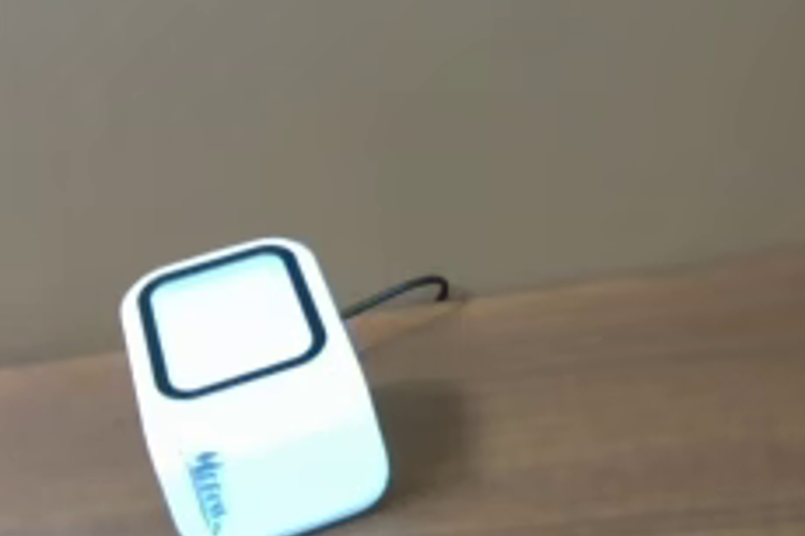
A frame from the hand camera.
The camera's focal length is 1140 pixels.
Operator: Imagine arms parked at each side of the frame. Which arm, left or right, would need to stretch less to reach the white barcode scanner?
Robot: left
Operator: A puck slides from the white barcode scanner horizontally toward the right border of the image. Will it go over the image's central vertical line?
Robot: yes
